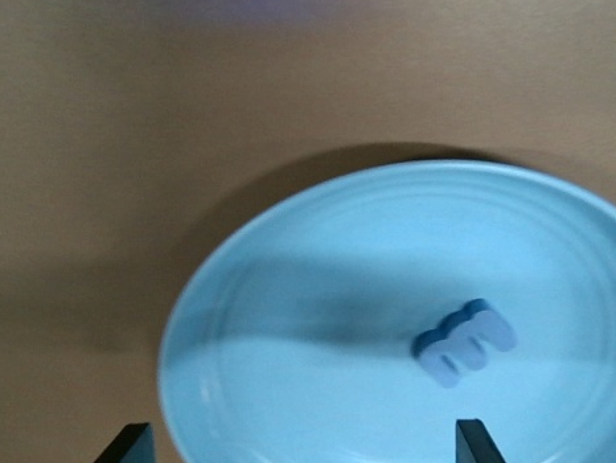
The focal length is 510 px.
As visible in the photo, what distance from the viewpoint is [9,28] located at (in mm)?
161

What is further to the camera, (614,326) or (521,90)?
(614,326)

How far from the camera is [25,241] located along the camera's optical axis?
0.194 metres

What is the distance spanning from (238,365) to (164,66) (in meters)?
0.114

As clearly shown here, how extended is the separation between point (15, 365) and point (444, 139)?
0.197m

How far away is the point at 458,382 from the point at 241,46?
0.482 ft

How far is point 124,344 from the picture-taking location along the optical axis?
21.3 centimetres

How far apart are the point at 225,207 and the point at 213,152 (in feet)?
0.065

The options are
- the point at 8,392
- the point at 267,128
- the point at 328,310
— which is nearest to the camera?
the point at 267,128

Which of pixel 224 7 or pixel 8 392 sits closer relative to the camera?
pixel 224 7

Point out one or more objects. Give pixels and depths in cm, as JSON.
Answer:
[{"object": "blue plate", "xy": [312, 320], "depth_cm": 19.7}]

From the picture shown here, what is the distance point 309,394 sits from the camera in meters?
0.214

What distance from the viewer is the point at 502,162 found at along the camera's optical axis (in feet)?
0.557

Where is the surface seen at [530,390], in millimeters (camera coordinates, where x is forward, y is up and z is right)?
(208, -67, 94)

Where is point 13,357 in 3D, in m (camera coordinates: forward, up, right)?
(0.219, -0.053, -0.123)

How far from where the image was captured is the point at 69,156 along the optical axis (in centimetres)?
17.8

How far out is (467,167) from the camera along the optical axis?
143 mm

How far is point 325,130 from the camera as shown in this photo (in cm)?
16.9
